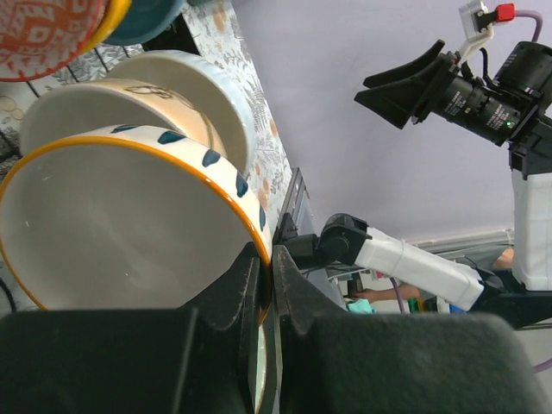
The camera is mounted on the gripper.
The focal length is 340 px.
**In photo terms, if a rope tied to the glossy cream bowl seen at (78, 108) is pulled leftwards, does the glossy cream bowl seen at (78, 108) move away from the centre or toward the centre? Return JSON.**
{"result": "away from the centre"}

**If the right half of the photo were blacked out, could you still see the glossy cream bowl seen at (78, 108)? Return JSON.**
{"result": "yes"}

**To tow the orange-rimmed bowl seen at (43, 34) toward the nearer side edge of the picture, do you pull it left? Return JSON.**
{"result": "yes"}

